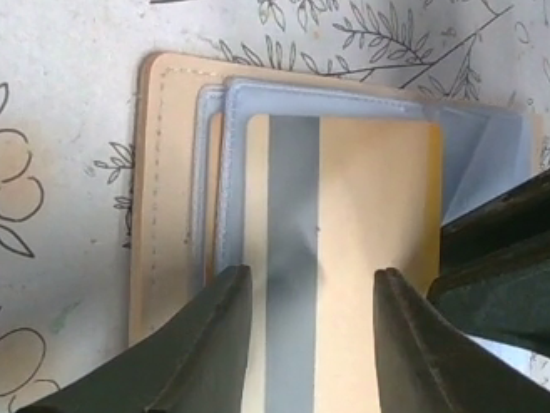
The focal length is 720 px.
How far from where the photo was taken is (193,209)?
15.2 centimetres

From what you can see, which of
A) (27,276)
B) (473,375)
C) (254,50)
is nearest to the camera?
(473,375)

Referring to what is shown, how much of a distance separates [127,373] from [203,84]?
75 millimetres

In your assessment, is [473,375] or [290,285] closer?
[473,375]

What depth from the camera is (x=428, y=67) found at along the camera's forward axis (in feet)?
0.67

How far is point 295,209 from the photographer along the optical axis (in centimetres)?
16.6

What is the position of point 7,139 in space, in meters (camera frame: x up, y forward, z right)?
(0.011, 0.124, -0.045)

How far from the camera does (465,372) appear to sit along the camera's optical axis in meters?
0.09

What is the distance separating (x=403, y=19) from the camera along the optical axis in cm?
19.1

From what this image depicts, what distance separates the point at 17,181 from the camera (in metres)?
0.13

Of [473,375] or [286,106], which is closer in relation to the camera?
[473,375]

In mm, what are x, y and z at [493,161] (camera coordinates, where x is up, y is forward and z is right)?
(14, 223, 69)

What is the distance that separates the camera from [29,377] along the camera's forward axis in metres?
0.13

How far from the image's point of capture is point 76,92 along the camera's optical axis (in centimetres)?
13.1

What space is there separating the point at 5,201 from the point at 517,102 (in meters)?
0.18

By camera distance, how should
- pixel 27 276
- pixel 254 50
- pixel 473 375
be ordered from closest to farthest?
pixel 473 375
pixel 27 276
pixel 254 50

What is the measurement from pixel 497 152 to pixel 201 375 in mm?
158

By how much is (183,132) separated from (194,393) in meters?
0.07

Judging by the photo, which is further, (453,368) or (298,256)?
(298,256)

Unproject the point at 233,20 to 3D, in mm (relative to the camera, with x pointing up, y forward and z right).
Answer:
(39, 152, -9)

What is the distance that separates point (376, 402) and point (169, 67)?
107mm

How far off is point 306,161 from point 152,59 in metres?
0.04

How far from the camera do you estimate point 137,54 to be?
13.8cm
